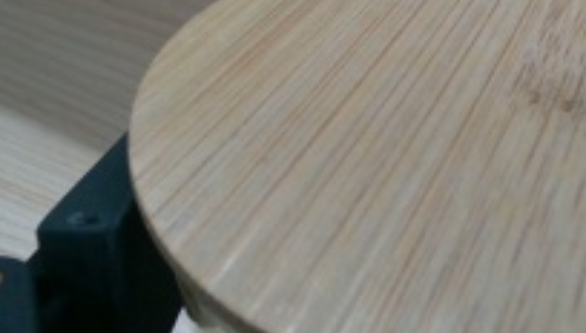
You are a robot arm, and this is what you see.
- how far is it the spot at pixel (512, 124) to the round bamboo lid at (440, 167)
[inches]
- 0.4 in
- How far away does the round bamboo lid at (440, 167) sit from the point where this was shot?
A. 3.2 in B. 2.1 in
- B
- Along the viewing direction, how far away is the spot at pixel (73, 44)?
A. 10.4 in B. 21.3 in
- A
